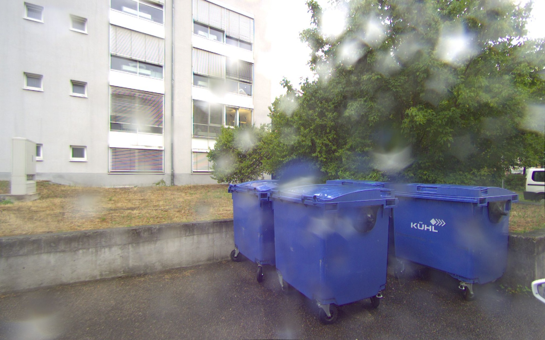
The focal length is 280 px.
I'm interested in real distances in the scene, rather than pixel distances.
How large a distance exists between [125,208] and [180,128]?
37.3 feet

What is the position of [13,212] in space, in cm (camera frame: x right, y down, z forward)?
(-507, 77, 543)

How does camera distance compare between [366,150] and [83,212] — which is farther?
[366,150]

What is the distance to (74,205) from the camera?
20.9 feet

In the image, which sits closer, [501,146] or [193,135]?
[501,146]

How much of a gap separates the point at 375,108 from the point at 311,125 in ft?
6.29

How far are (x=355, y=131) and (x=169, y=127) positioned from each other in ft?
38.4

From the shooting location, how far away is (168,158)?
16241 mm

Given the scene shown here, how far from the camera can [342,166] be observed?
833 centimetres

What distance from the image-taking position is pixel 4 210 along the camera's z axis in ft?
18.5

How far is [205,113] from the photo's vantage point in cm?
1744

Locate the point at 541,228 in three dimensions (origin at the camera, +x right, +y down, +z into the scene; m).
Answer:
(4.09, 0.83, 4.28)

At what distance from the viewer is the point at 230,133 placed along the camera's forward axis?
548 inches

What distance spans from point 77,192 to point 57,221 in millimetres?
5771

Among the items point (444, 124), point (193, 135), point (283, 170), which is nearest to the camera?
point (444, 124)

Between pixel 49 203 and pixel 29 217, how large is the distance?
2.51 m

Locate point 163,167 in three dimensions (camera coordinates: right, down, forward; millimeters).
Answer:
(-6365, -258, 16086)

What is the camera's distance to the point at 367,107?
7347mm

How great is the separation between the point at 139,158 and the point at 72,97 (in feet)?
13.3

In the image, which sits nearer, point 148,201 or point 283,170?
point 148,201

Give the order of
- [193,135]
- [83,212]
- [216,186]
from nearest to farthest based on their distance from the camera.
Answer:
[83,212], [216,186], [193,135]

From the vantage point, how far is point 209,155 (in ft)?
47.6

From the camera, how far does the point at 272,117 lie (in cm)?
928
